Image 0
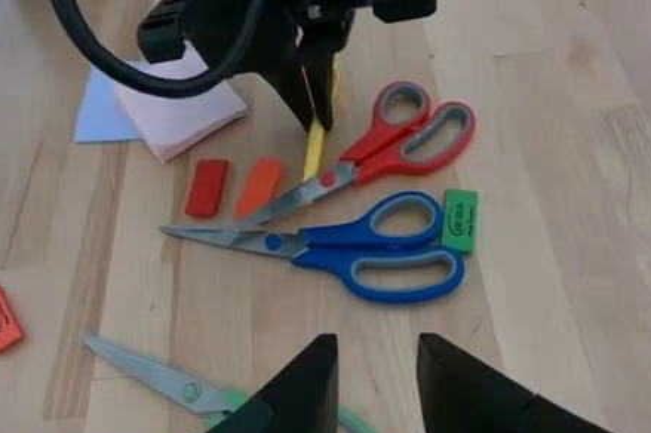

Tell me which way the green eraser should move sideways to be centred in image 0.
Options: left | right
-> left
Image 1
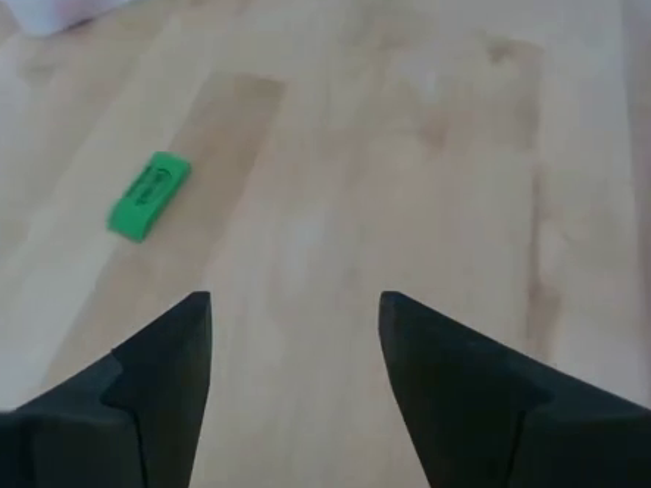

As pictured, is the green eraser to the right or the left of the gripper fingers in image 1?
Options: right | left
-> left
